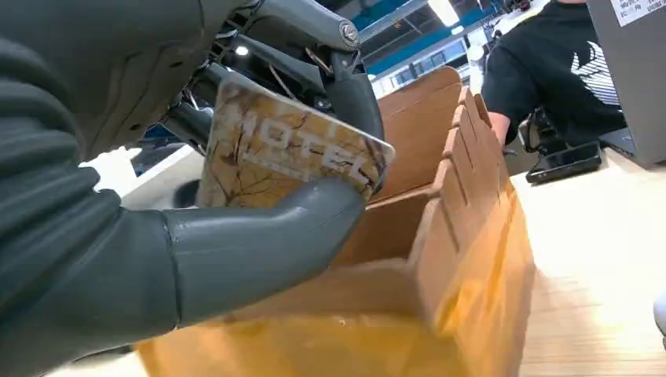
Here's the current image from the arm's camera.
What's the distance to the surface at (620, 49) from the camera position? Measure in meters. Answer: 0.294 m.
